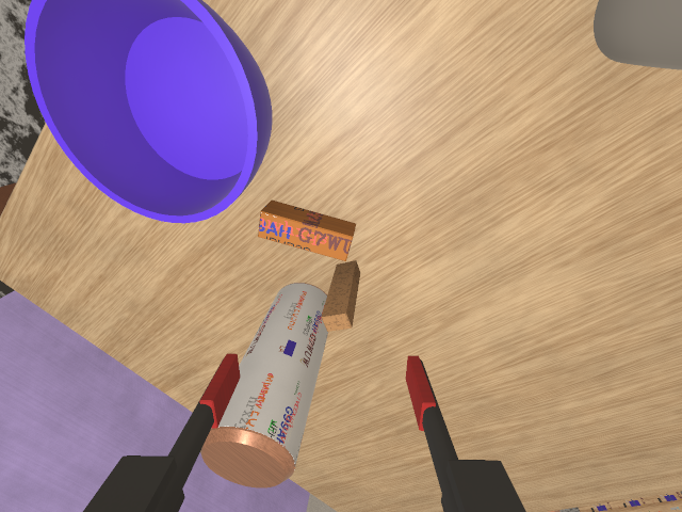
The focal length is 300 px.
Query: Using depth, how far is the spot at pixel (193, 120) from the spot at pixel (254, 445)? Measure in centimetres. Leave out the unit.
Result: 19.7
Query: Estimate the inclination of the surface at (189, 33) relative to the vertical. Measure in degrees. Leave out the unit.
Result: 90
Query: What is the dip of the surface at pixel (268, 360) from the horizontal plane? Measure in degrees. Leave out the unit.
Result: 90
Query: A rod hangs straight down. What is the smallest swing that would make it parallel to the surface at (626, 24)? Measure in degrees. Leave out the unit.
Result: 6
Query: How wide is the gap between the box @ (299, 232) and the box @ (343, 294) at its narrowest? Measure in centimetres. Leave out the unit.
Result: 1.3
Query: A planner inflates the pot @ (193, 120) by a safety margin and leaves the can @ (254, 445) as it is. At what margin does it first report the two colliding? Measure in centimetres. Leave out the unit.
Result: 8.4
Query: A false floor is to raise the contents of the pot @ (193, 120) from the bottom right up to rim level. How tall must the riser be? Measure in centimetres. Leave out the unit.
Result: 4.7
